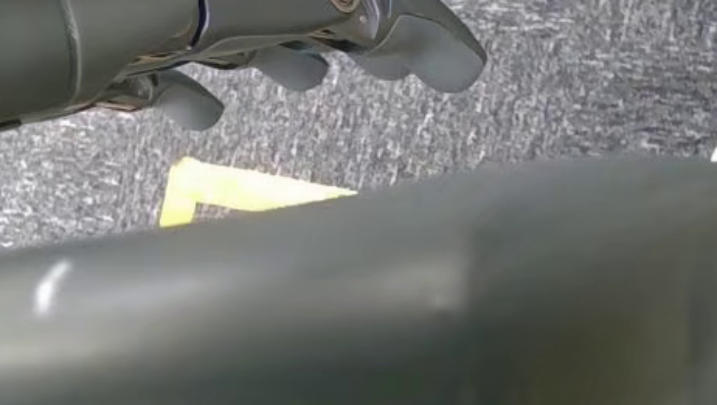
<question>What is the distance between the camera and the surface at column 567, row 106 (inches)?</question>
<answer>The depth is 22.6 in.</answer>
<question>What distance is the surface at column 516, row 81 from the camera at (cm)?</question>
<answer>It's 58.6 cm away.</answer>
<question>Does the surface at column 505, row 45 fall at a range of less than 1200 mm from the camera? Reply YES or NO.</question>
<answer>YES</answer>
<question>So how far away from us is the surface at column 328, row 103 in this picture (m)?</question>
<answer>Estimated at 0.630 m.</answer>
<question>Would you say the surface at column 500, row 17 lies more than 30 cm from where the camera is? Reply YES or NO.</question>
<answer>YES</answer>
